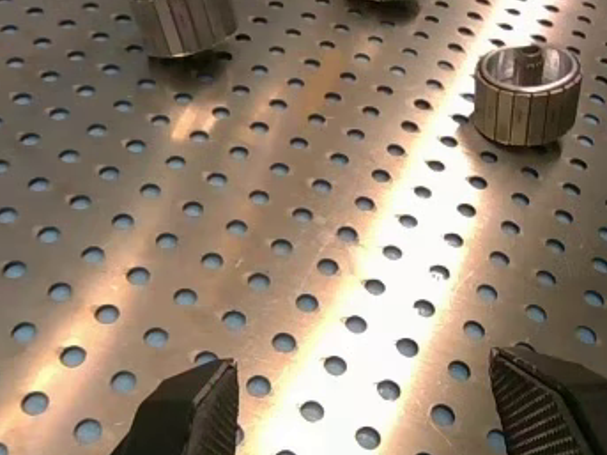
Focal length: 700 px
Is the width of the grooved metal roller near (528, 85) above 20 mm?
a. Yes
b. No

a

